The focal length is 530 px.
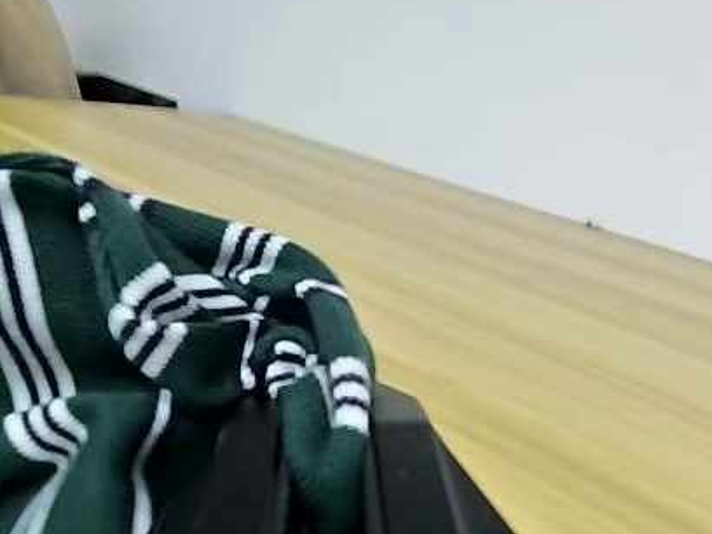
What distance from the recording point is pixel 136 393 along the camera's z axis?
9.7 centimetres

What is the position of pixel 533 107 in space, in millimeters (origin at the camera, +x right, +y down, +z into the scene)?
(196, -174, 635)

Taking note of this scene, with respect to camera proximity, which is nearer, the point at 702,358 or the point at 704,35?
the point at 702,358

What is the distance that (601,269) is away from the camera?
0.484m

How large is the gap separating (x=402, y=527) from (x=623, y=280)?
46.9 cm

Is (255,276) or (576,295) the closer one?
(255,276)

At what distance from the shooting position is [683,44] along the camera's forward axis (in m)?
0.555

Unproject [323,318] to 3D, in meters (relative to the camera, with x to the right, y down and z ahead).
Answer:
(-0.005, 0.009, 0.088)

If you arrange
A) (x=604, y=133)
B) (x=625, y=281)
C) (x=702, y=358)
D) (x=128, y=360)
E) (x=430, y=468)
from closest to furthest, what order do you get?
(x=430, y=468) → (x=128, y=360) → (x=702, y=358) → (x=625, y=281) → (x=604, y=133)

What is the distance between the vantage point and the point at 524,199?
65.8 cm

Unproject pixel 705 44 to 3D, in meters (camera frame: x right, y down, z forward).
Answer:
(0.326, -0.204, 0.546)

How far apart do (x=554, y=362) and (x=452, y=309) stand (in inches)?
2.82

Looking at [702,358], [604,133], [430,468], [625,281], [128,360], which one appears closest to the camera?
[430,468]

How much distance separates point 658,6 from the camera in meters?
0.560

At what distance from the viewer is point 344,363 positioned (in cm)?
7.8

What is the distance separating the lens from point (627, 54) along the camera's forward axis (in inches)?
22.79

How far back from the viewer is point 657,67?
56.9cm

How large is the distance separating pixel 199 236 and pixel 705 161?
598 millimetres

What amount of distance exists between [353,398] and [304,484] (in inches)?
0.53

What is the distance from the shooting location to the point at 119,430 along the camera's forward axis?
9.1 centimetres

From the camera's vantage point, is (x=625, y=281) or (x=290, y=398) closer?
(x=290, y=398)

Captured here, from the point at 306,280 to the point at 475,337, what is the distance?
237mm
